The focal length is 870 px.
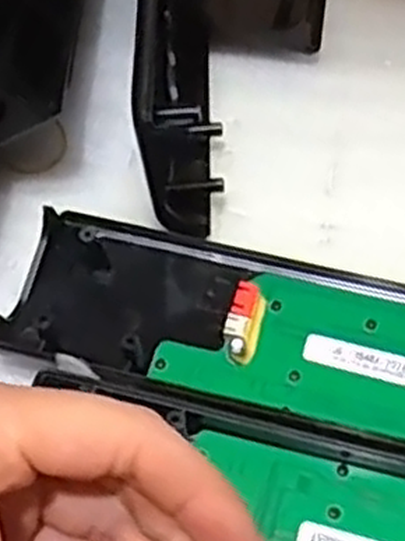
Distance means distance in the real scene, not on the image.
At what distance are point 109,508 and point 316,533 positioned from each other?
7.2cm

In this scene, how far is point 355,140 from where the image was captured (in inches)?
14.39

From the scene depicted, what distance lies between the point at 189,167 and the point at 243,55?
76 millimetres

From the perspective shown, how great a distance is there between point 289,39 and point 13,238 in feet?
0.505

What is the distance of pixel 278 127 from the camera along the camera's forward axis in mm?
368

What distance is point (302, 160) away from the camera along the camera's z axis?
14.10 inches

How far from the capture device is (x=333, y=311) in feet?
1.001

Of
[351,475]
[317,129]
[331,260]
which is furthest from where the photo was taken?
[317,129]

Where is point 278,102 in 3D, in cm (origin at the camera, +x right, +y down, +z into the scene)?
(3.3, -7.3, 37.7)

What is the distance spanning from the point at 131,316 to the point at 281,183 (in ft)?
0.284

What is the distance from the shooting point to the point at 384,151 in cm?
36.1

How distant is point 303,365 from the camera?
0.294m

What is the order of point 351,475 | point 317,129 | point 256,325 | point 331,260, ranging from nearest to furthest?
point 351,475
point 256,325
point 331,260
point 317,129

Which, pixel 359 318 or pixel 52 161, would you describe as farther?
pixel 52 161

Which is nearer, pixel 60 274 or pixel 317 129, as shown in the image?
pixel 60 274

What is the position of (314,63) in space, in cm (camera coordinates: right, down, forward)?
(5.1, -9.3, 39.2)

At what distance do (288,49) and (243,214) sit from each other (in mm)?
96

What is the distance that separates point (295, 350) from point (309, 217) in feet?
0.218

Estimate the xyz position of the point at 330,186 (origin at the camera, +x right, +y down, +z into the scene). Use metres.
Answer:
(0.052, -0.034, 0.351)

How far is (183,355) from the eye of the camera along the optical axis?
0.298 metres

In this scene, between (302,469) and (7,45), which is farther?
(7,45)

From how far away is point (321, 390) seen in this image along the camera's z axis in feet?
0.949

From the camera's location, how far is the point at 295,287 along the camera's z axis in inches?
12.24
